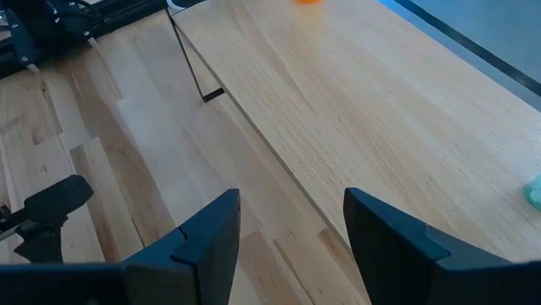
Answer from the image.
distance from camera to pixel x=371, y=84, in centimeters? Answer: Maybe 26.5 centimeters.
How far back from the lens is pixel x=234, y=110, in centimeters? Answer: The camera is 44.5 centimeters from pixel x=234, y=110.
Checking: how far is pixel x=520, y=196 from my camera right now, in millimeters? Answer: About 210 millimeters from the camera.
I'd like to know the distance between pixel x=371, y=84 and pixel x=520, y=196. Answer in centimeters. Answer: Estimated: 13.6 centimeters.
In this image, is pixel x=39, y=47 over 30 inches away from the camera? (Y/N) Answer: N.
